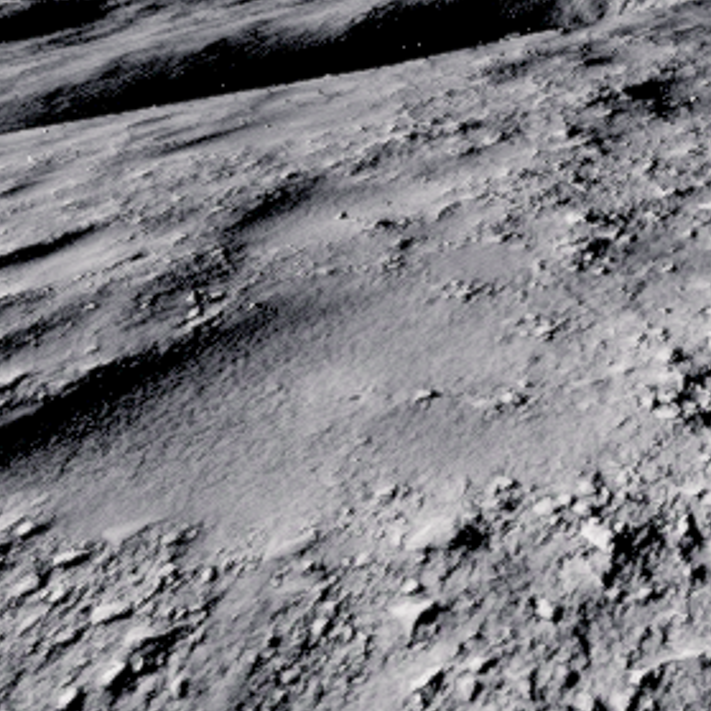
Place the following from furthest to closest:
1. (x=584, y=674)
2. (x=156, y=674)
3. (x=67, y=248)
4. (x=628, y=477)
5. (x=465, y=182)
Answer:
(x=67, y=248)
(x=465, y=182)
(x=628, y=477)
(x=156, y=674)
(x=584, y=674)

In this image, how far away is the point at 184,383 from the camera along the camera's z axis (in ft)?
7.15

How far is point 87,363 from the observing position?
96.5 inches

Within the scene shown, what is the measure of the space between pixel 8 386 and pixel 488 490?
5.14 ft

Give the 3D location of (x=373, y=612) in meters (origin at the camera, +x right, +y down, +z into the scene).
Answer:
(0.03, 0.40, 1.28)

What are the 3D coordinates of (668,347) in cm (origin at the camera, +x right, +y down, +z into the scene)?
(71, -2, 182)

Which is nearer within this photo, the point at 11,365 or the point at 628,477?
the point at 628,477

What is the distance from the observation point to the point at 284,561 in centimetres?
144

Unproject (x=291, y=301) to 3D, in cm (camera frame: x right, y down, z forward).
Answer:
(-20, -17, 256)

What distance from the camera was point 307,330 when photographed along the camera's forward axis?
7.66ft

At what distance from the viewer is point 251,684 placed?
1.21 m

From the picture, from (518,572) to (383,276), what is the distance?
56.8 inches

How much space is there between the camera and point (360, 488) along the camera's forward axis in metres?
1.59

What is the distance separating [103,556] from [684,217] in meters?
1.96

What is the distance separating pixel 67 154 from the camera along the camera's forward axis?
666 centimetres

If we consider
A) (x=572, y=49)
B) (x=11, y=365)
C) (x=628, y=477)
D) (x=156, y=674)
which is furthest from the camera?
(x=572, y=49)

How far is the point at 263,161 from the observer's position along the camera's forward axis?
15.5ft

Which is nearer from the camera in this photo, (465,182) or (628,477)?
(628,477)

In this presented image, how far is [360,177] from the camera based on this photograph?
3889 millimetres

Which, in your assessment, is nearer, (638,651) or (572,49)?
(638,651)

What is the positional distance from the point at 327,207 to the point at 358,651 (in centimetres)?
253

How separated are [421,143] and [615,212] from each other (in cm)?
179

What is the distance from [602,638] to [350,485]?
596 mm
